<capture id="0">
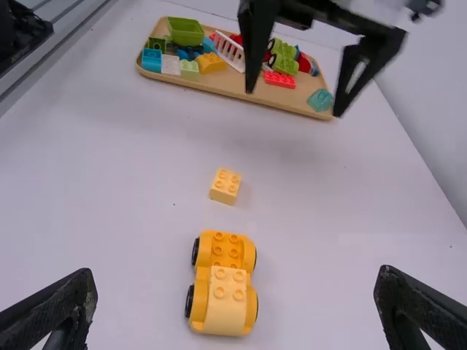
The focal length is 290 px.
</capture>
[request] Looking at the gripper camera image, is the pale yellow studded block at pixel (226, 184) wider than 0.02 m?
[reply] yes
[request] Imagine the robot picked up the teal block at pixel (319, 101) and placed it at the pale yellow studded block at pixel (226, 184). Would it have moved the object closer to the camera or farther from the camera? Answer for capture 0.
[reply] closer
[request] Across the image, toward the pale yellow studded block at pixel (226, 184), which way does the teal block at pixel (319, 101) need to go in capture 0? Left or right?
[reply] left
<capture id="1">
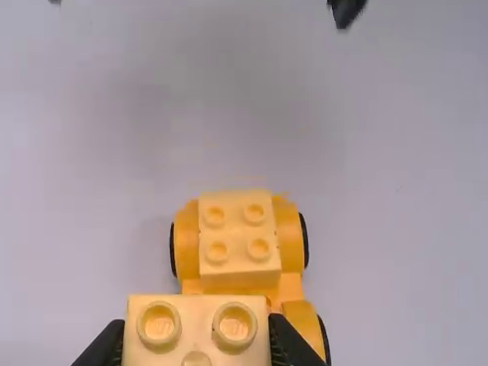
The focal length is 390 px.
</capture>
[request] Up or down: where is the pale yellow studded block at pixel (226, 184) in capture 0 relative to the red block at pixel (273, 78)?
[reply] down
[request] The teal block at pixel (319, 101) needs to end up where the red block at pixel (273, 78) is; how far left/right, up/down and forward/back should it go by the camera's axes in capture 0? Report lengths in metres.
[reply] left 0.084 m, then up 0.053 m, then forward 0.028 m
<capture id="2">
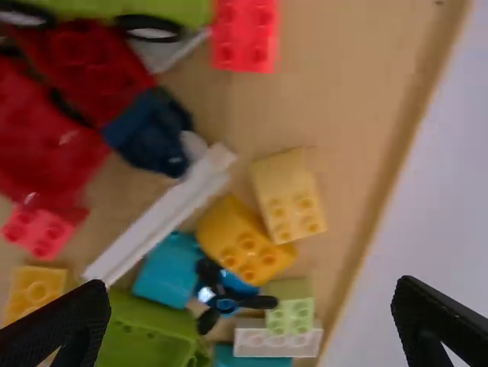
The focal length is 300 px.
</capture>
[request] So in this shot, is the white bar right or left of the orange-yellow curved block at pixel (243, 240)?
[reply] left
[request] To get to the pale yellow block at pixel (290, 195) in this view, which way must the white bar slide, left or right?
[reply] right
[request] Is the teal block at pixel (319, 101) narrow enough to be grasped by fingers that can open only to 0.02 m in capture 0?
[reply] no
